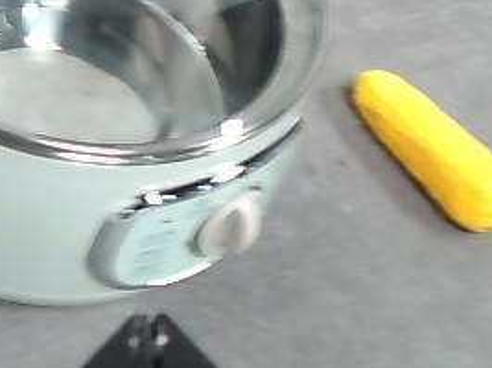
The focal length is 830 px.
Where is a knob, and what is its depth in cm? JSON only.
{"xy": [231, 229], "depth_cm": 37.7}
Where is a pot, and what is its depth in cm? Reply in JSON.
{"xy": [63, 30], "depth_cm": 50.8}
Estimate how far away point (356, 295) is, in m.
0.483
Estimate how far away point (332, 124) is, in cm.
56.2
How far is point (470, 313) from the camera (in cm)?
49.4
